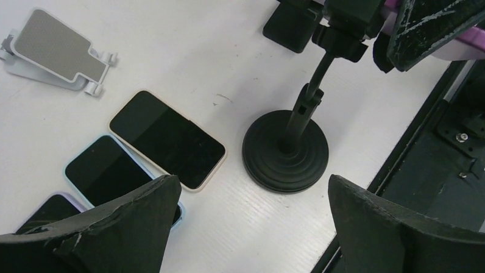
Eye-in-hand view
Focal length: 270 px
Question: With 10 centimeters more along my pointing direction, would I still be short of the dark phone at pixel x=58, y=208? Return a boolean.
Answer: False

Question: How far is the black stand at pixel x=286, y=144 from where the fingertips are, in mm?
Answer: About 180 millimeters

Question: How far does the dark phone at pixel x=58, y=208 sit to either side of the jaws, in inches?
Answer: Left by 9.2 inches

